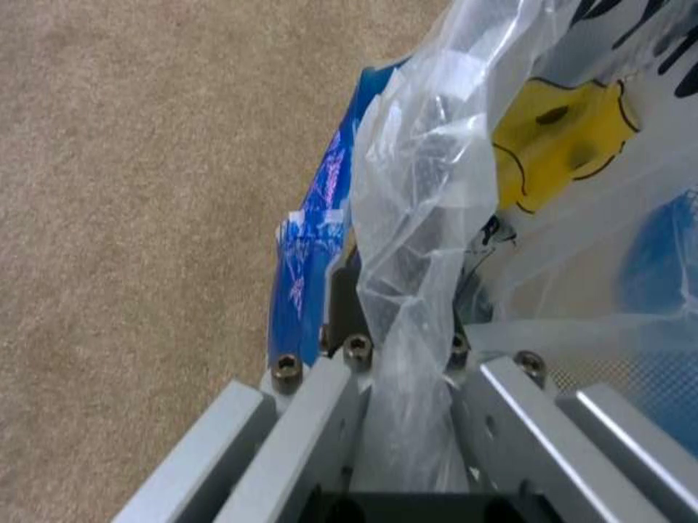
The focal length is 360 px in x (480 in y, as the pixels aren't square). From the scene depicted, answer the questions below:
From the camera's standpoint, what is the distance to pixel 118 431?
0.976 feet

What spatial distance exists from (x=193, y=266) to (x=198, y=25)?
0.219 metres

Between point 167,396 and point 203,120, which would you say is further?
point 203,120

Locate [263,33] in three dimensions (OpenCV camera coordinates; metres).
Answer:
(-0.099, -0.206, 0.417)

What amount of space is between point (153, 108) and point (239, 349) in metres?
0.214

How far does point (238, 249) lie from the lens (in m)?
0.355

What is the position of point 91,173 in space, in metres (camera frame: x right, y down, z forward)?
(-0.251, -0.066, 0.341)

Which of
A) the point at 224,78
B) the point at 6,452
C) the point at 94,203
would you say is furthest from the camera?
the point at 224,78

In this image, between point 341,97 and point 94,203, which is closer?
point 94,203

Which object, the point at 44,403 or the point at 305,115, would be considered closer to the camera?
the point at 44,403

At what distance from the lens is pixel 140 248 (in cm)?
33.5

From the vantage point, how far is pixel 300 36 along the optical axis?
1.396ft

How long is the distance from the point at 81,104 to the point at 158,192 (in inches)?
4.23

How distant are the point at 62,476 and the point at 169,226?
18.0 cm

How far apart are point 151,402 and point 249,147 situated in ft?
0.695

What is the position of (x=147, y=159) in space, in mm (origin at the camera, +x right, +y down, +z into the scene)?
(-203, -79, 356)

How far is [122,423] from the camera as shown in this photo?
0.300 metres

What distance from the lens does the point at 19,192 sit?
32.4 cm

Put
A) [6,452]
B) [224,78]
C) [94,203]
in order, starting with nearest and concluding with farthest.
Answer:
[6,452], [94,203], [224,78]

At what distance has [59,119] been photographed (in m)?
0.346

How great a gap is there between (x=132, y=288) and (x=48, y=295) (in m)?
0.069

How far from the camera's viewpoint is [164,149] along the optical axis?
1.187 ft

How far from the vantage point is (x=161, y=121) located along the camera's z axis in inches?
14.49
